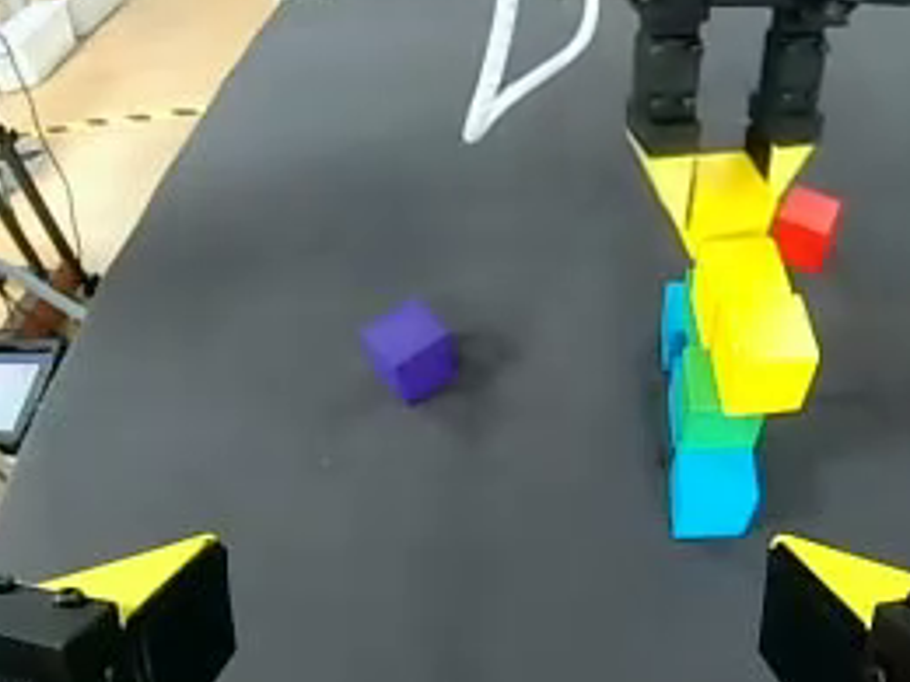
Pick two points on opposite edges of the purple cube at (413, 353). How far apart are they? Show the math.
Real size ~ 4.4 cm
Opposite edges: (384, 316), (443, 390)
Size in pixels = sqrt((443 - 384)**2 + (390 - 316)**2) = 95 px
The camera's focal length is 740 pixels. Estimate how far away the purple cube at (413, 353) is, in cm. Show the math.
Distance = focal length * real size / size in pixels = 740 * 4.4 / 95 = 34.3 cm
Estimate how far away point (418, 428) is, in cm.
33.4
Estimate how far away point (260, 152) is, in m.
0.505
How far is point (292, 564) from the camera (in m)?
0.288
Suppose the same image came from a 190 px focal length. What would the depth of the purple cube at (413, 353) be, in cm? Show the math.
Distance = focal length * real size / size in pixels = 190 * 4.4 / 95 = 8.8 cm
